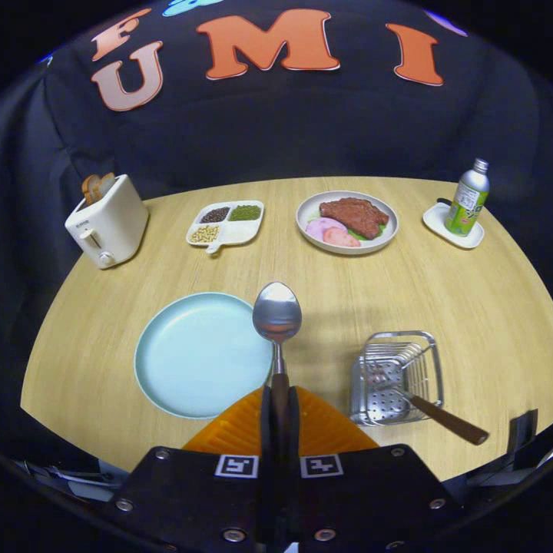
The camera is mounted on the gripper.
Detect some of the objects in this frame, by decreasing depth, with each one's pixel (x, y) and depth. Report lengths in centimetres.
white bowl: [308, 210]; 48.9 cm
white divided dish: [230, 233]; 47.4 cm
white divided dish: [435, 218]; 44.0 cm
brown meat steak: [359, 216]; 43.6 cm
white toaster: [109, 230]; 40.8 cm
light blue plate: [203, 352]; 32.1 cm
green silver bottle: [472, 190]; 30.6 cm
metal wire basket: [408, 361]; 27.1 cm

